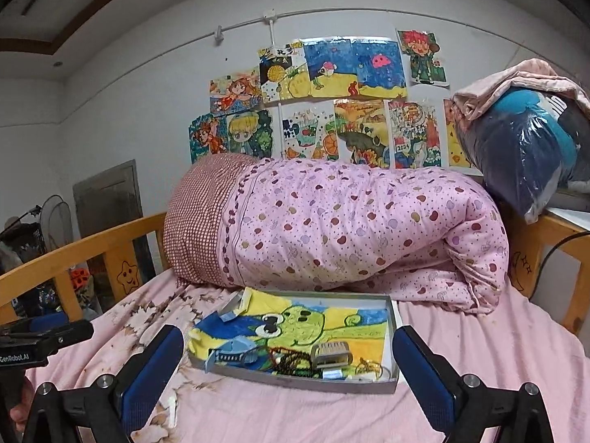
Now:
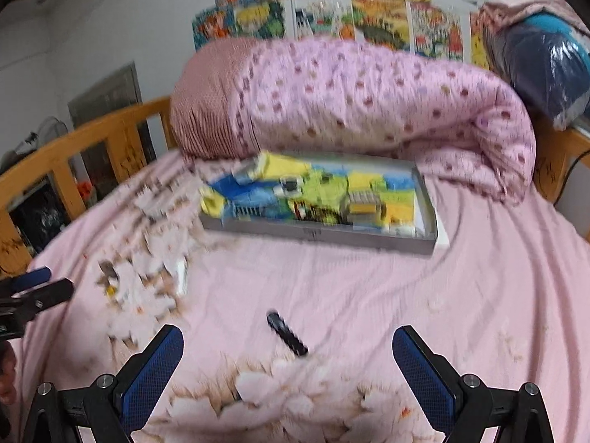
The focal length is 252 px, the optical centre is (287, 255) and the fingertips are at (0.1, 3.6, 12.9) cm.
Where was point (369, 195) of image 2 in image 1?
[337, 346]
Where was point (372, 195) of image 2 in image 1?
[340, 346]
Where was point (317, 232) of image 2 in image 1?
[289, 381]
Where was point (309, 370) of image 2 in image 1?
out of view
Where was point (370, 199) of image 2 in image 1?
[338, 349]
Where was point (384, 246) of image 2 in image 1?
[349, 391]
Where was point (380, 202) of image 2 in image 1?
[348, 351]
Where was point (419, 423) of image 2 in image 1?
out of view
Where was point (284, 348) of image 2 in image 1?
out of view
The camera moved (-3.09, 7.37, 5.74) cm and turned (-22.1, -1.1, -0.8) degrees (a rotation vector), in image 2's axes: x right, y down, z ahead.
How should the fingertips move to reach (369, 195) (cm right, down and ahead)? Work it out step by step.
In image 1: (337, 346)
Lens distortion: too large to triangulate
Estimated depth ~ 32.2 cm
Right of the camera ~ 11.0 cm
Down from the camera ~ -8.1 cm
Offset = (right, down, depth) - fingertips = (11.0, -8.1, 32.2) - (0.1, 3.6, 12.9) = (10.9, -11.7, 19.3) cm
Is that point where the fingertips would close? no
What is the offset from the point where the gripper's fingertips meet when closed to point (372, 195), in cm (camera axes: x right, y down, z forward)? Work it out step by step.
In image 1: (340, 346)
Lens distortion: too large to triangulate
Estimated depth ~ 32.4 cm
Right of the camera ~ 11.5 cm
Down from the camera ~ -8.2 cm
Offset = (right, down, depth) - fingertips = (11.5, -8.2, 32.4) - (0.1, 3.6, 12.9) = (11.4, -11.8, 19.5) cm
Is that point where the fingertips would close? no
